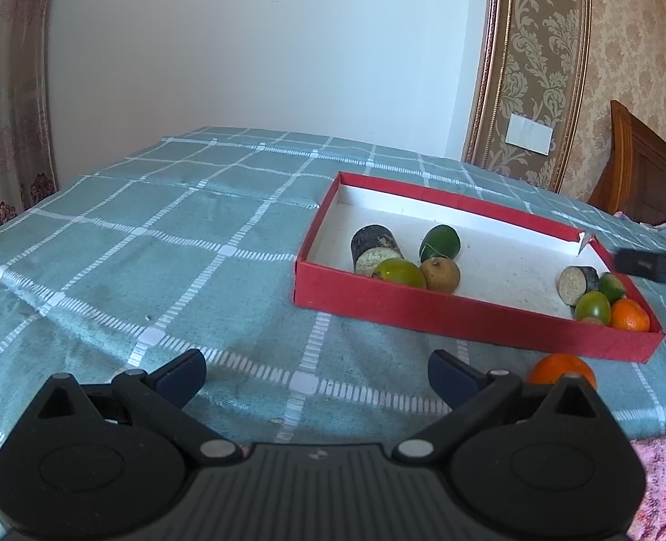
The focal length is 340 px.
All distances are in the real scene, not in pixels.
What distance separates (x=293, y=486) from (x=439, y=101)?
978 millimetres

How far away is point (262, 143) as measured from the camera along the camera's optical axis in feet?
1.745

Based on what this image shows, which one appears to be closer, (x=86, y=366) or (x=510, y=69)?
(x=86, y=366)

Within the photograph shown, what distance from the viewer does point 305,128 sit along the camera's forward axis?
83.2 centimetres

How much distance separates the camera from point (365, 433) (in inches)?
5.59

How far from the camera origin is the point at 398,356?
0.187m

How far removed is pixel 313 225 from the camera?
23.7 centimetres

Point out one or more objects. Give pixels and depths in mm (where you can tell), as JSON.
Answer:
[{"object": "teal checked cloth", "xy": [146, 264], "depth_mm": 226}, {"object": "loose round orange fruit", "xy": [561, 368]}]

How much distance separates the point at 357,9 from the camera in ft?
2.202

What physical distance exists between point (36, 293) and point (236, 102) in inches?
29.49

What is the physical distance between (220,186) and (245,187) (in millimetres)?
29

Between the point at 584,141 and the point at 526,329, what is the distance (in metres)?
1.150

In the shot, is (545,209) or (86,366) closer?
(86,366)

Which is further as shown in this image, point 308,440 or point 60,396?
point 308,440

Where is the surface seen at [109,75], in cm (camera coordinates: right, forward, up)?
(-60.1, 65.5, 53.5)

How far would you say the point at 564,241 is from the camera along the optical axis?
0.339 metres

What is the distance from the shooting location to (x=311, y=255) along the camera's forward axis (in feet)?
0.787

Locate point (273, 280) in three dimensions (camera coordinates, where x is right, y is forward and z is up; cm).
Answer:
(-4.1, 23.1, -0.7)
